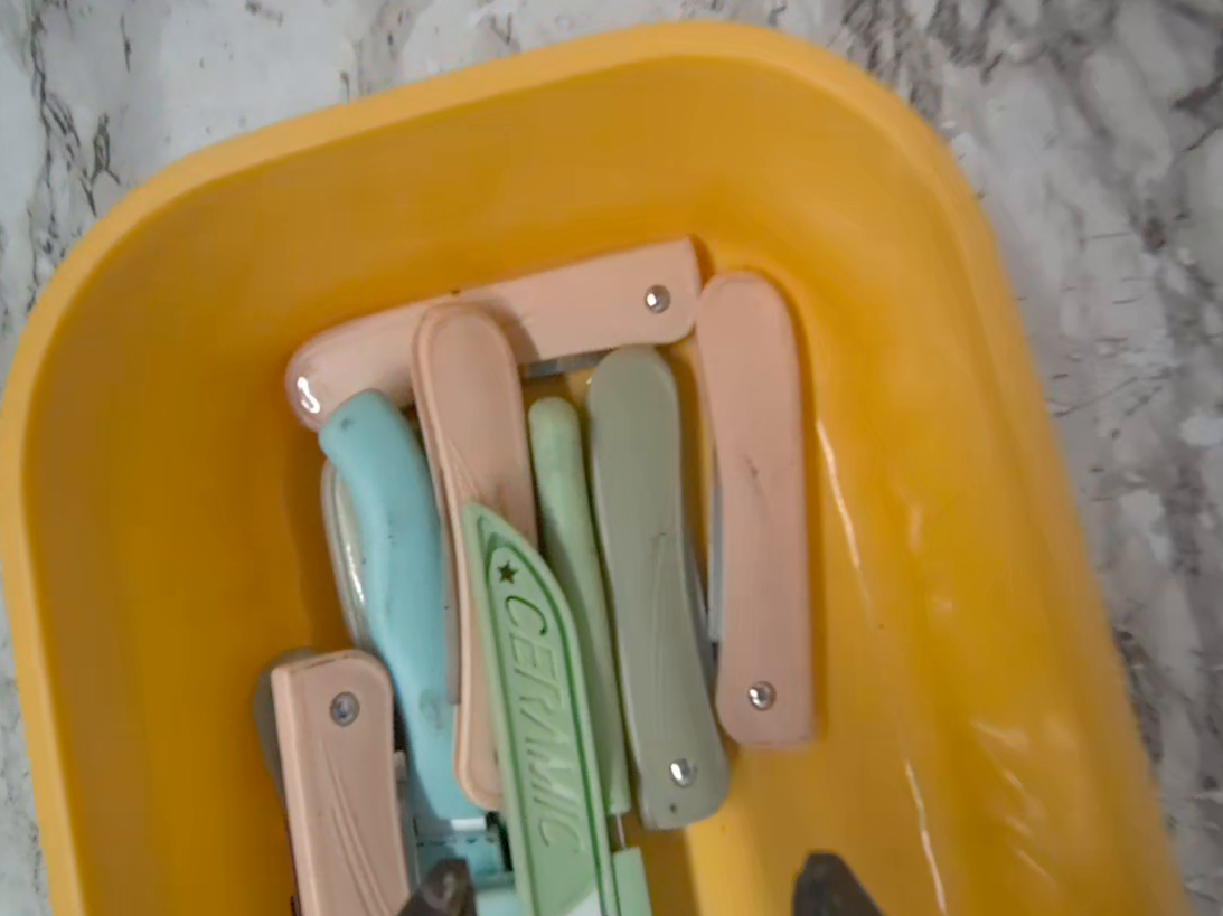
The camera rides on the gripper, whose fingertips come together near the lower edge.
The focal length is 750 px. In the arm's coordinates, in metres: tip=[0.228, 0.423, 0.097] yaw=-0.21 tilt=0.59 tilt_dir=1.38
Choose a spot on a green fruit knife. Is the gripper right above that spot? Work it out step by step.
Green fruit knife: pixel (543, 692)
Spot straight below the gripper: (624, 781)
Gap right in the image ≈ -0.016 m
Gap up in the image ≈ 0.017 m
Image right, in the arm's axes = (cos(yaw), sin(yaw)) = (cos(-0.21), sin(-0.21)) = (0.978, -0.208)
Image up, in the arm's axes = (-sin(yaw), cos(yaw)) = (0.208, 0.978)
Move = gap right × image right + gap up × image up = -0.016 × (0.978, -0.208) + 0.017 × (0.208, 0.978) = (-0.012, 0.020) m
Target = tip + move = (0.228, 0.423) + (-0.012, 0.020) = (0.216, 0.443) m
Distance to move = √((-0.012)² + 0.020²) = 0.023 m
Lined up (within 0.02 m)? 0.023 ≥ 0.02, so no
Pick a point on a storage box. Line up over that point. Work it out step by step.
Storage box: pixel (351, 145)
Spot straight below the gripper: (624, 781)
Gap right in the image ≈ -0.044 m
Gap up in the image ≈ 0.102 m
Image right, in the arm's axes = (cos(yaw), sin(yaw)) = (cos(-0.21), sin(-0.21)) = (0.978, -0.208)
Image up, in the arm's axes = (-sin(yaw), cos(yaw)) = (0.208, 0.978)
Move = gap right × image right + gap up × image up = -0.044 × (0.978, -0.208) + 0.102 × (0.208, 0.978) = (-0.022, 0.109) m
Target = tip + move = (0.228, 0.423) + (-0.022, 0.109) = (0.206, 0.532) m
Distance to move = √((-0.022)² + 0.109²) = 0.111 m
Already lined up (within 0.02 m)? 0.111 ≥ 0.02, so no
